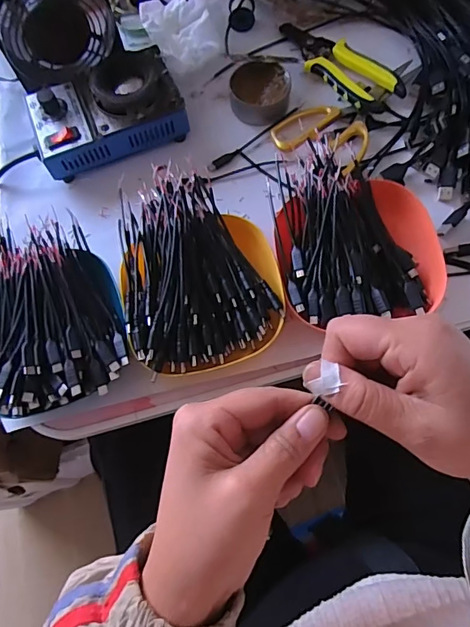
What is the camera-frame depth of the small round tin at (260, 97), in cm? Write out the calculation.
Opposite edges: (260, 61), (260, 126)
True size parallel to the image plane ≈ 7.0 cm
Size in pixels = 126 − 61 = 65 px
Focal length ≈ 460 px
Distance = focal length × true size / size in pixels = 460 × 7.0 / 65 = 49.5 cm
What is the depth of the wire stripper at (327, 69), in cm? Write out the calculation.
Opposite edges: (282, 23), (403, 98)
True size parallel to the image plane ≈ 15.4 cm
Size in pixels = √((403 − 282)² + (98 − 23)²) = 142 px
Distance = focal length × true size / size in pixels = 460 × 15.4 / 142 = 49.9 cm
